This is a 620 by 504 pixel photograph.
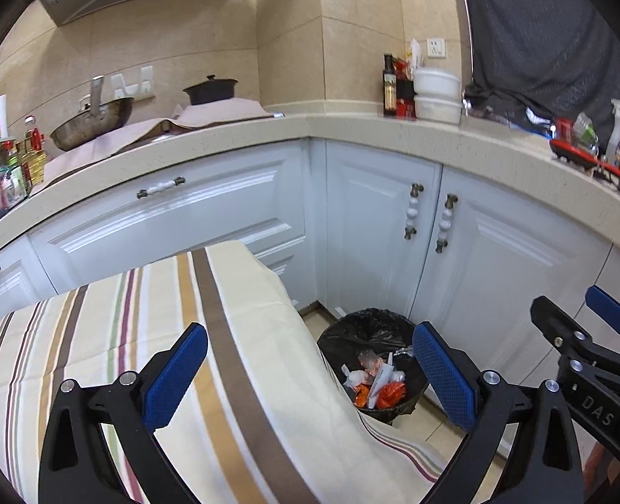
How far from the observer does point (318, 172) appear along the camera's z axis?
2.298 feet

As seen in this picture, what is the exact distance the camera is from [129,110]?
0.542 metres

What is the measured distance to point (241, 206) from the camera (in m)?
0.639

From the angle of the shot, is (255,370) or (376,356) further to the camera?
(376,356)

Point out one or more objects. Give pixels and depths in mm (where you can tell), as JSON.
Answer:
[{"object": "bottle", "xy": [388, 86], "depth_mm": 692}, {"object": "striped cloth", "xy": [119, 318], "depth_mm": 302}, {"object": "dark pot", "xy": [211, 90], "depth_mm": 641}, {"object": "wok", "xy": [93, 123]}]

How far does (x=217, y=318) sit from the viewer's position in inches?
12.28

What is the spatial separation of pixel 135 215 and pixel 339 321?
21.74 inches

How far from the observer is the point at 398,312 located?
24.37 inches

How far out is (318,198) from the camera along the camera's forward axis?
0.747m

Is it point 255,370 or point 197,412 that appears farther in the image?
point 255,370

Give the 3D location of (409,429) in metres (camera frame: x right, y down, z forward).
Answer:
(0.315, 0.562, 0.604)

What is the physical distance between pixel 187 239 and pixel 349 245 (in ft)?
1.440

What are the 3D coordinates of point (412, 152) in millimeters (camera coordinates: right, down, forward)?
(184, -181, 402)

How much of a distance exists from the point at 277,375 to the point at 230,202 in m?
0.488

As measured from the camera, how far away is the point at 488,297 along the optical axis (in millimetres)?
384

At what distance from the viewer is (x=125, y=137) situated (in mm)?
436

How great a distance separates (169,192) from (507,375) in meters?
0.867
